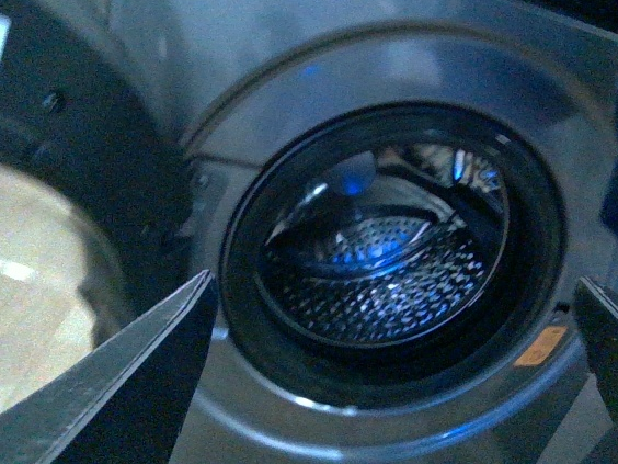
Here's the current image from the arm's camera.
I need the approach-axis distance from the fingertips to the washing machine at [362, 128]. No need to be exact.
0.27 m along the approach axis.

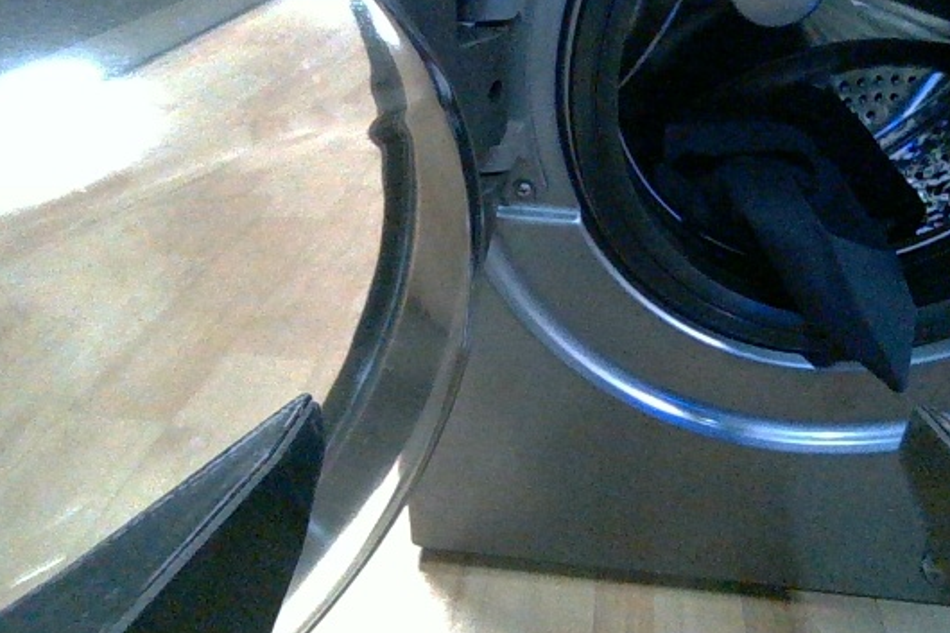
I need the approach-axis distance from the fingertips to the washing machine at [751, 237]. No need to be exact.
0.38 m along the approach axis.

